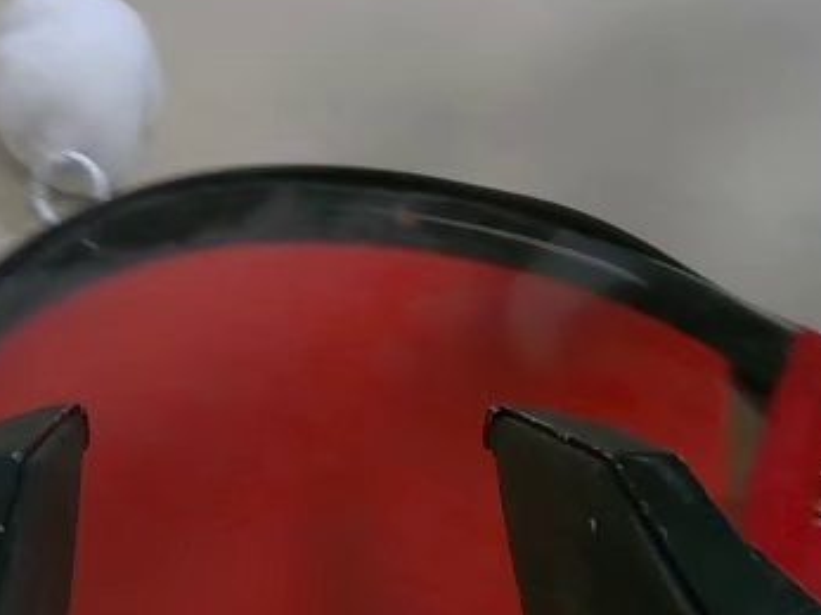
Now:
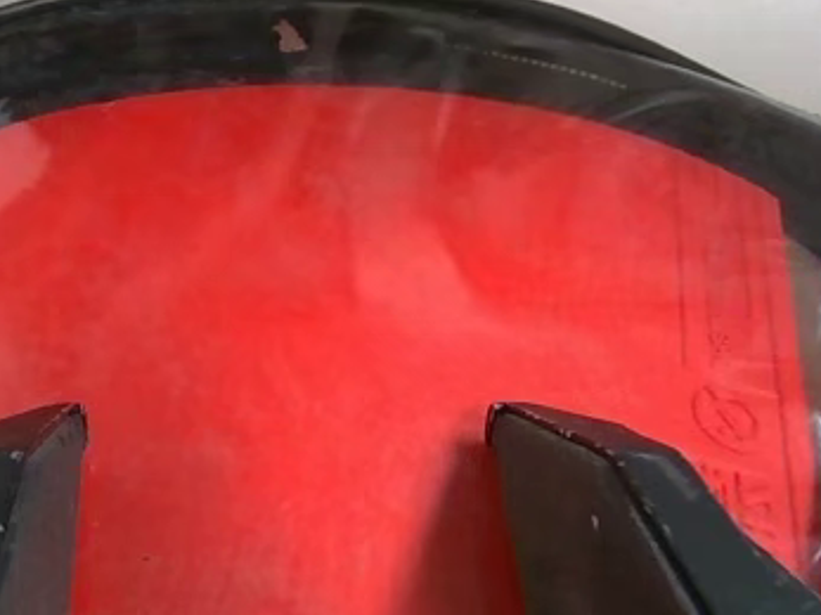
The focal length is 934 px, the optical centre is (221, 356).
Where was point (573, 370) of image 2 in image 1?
hidden
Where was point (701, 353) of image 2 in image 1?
hidden
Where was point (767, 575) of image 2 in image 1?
on the gripper
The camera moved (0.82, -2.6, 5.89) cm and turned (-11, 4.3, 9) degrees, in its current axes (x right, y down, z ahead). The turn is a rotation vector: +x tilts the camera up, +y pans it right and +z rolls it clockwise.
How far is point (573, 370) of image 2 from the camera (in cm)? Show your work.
Match in image 1: hidden, so can't triangulate
Depth ≈ 11.7 cm
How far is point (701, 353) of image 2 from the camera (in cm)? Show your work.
Match in image 1: hidden, so can't triangulate
Depth ≈ 11.4 cm
